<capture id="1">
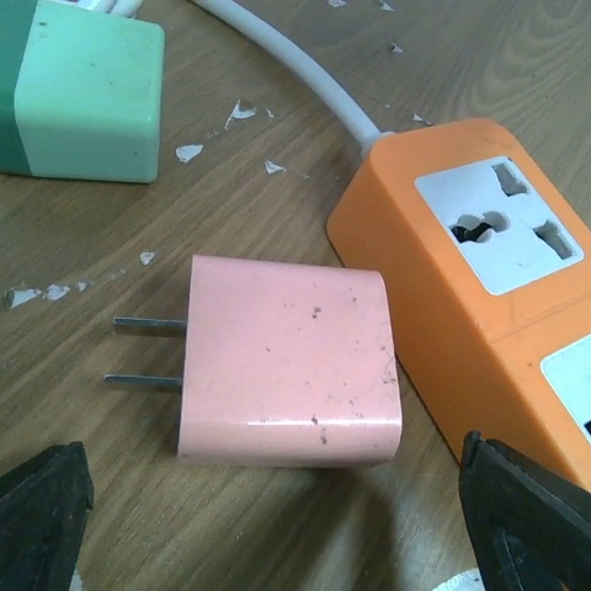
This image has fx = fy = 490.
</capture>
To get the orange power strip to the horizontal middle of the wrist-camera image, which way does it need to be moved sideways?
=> left
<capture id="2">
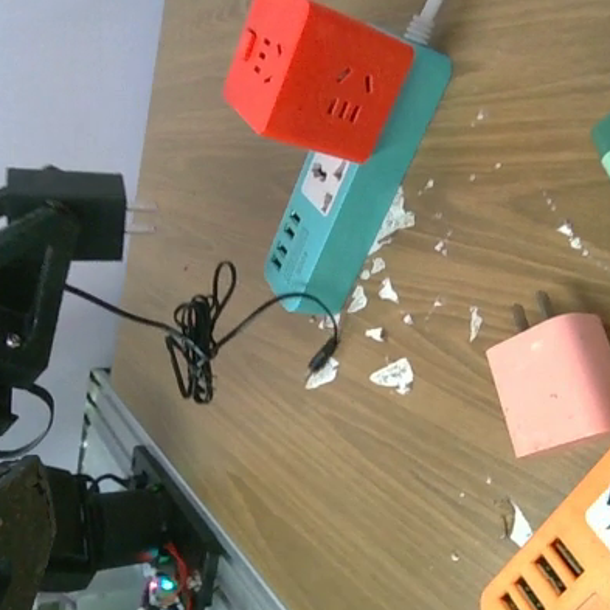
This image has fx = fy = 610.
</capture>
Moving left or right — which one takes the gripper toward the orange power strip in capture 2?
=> right
